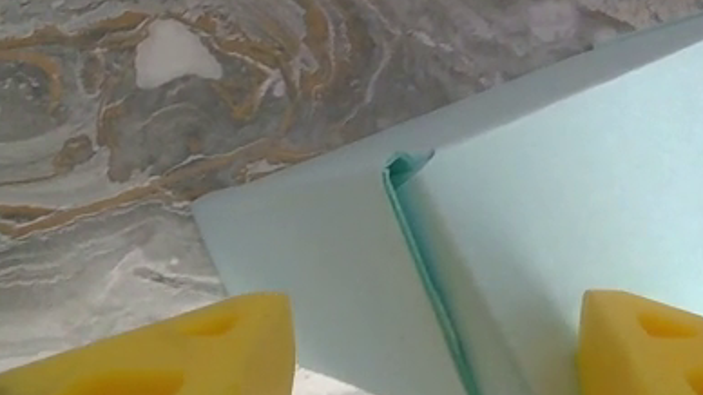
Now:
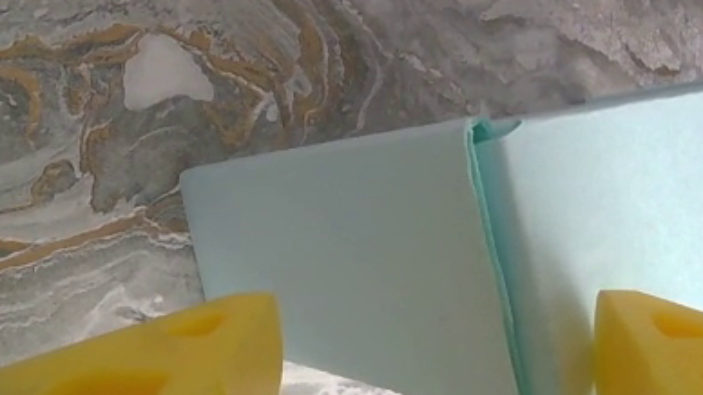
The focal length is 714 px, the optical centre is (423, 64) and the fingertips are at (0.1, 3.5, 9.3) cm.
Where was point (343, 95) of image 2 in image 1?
[350, 70]
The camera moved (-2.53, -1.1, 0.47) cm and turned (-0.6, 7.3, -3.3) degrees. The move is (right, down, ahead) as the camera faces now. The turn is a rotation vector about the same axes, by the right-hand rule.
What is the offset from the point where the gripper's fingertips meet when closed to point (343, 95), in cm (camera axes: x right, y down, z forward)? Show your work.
Match in image 1: (350, 70)
Lens distortion: small
Corrected for the turn = (350, 70) rotated by (0.6, -7.3, 3.3) degrees = (256, 56)
Disparity in x = 256 - 343 = -87 px
Pixels from centre = 256 - 423 = -167 px
Depth = (focal length × move right - pixels from centre × move ahead) / disparity = (714 × (-2.53) - (-167) × 0.47) / (-87) = (-1806.42 - (-78.49)) / (-87) = -1727.93 / (-87) = 19.9 cm
Right of the camera = (x - centre x) × depth / focal length = (343 - 423) × 19.9 / 714 = -2.2 cm
Down from the camera = (y - centre y) × depth / focal length = (95 - 64) × 19.9 / 714 = 0.9 cm
Offset = (right, down, depth) - fingertips = (-2.2, 0.9, 19.9) - (0.1, 3.5, 9.3) = (-2.3, -2.6, 10.6) cm
Is that point where the fingertips would close? no
